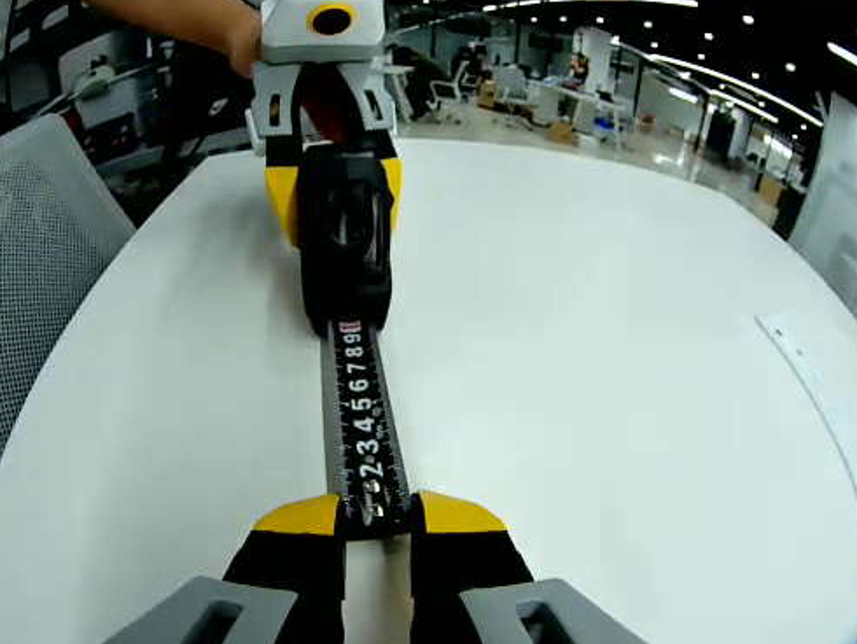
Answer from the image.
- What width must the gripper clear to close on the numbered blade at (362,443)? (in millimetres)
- Looks like 24mm.
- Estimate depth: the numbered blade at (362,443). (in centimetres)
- Estimated at 12.7cm.
